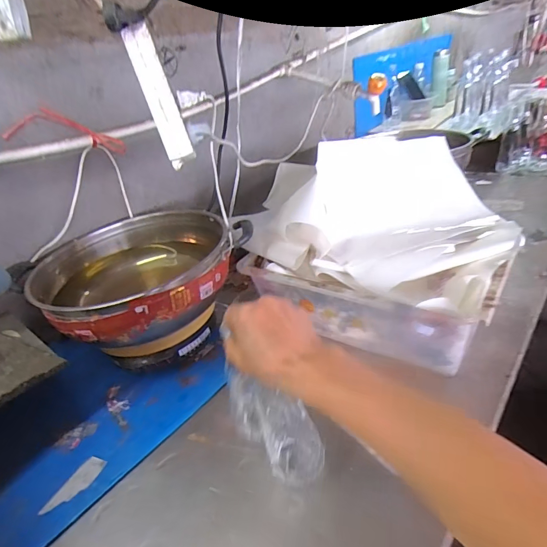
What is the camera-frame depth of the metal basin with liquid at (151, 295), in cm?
71.1
